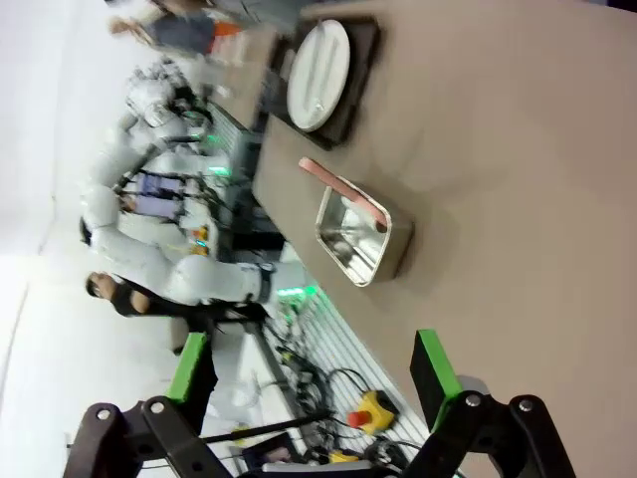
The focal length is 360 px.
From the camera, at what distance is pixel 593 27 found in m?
0.257

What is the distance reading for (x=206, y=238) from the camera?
213.5 cm

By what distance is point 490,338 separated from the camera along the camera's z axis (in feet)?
1.308

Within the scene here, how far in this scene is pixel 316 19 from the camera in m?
0.765

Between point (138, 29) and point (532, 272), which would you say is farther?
point (138, 29)

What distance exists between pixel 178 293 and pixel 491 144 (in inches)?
31.63

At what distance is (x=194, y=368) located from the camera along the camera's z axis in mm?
113

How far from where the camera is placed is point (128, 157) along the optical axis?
943 mm

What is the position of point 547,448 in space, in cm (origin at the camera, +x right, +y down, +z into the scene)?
(5.9, 5.2, 6.9)

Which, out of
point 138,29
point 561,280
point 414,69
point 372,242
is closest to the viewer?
point 561,280

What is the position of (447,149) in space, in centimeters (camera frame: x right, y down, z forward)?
(17.6, -13.1, 46.4)

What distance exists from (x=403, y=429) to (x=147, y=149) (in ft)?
3.409

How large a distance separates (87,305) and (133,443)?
13.300 feet

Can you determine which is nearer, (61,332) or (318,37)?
(318,37)

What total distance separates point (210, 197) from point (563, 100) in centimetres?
214.1

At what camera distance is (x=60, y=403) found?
222.1 centimetres

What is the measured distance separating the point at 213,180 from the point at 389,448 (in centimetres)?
172.3

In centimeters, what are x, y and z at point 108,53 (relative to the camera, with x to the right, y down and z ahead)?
(-261.2, -238.2, 349.7)

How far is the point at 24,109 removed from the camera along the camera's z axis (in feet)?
10.667

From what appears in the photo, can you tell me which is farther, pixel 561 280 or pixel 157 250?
pixel 157 250

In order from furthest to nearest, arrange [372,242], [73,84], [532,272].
[73,84], [372,242], [532,272]

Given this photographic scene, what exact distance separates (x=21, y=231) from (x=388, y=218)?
17.006ft

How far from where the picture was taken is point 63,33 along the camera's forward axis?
3.055 meters
